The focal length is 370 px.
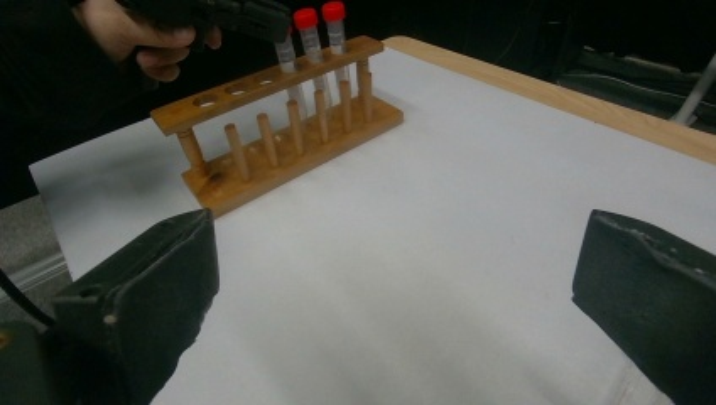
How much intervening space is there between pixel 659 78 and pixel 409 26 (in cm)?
119.6

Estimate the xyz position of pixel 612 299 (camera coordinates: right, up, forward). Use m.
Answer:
(0.054, -0.021, 0.078)

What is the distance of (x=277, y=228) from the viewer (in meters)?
0.321

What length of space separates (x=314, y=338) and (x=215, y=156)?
0.251 meters

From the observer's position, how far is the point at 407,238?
0.305 meters

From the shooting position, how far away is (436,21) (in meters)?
1.524

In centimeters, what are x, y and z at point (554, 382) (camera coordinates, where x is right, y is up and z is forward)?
(11.8, -10.8, 21.8)

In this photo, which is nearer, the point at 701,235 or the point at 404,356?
the point at 404,356

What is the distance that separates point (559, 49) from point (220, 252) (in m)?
1.661

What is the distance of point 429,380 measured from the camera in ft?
0.730

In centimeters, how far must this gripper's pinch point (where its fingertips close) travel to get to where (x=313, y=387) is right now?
15.8

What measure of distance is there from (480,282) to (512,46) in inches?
57.38

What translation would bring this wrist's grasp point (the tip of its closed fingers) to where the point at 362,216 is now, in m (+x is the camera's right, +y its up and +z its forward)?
(-0.005, -0.006, 0.214)

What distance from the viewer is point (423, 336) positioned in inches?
9.58

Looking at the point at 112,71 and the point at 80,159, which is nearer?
the point at 112,71

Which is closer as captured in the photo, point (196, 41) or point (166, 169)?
point (196, 41)

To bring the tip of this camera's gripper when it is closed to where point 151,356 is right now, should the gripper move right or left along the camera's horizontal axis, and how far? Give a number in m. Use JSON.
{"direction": "left", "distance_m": 0.045}

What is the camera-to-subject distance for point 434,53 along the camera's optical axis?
24.48 inches

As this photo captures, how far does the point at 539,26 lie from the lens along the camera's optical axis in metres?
1.420

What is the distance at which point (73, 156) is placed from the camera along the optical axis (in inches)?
16.49

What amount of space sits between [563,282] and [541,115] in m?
0.236

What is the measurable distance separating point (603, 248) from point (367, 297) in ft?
0.663

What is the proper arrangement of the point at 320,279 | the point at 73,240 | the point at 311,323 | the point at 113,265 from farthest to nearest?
the point at 73,240 → the point at 320,279 → the point at 311,323 → the point at 113,265

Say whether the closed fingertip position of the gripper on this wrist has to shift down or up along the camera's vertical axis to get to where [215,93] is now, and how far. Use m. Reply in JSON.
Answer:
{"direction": "up", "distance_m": 0.104}

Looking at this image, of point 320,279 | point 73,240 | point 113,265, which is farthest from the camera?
point 73,240

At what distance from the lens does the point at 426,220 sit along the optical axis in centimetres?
31.9

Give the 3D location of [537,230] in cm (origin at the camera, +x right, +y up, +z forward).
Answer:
(14.9, -2.3, 30.3)
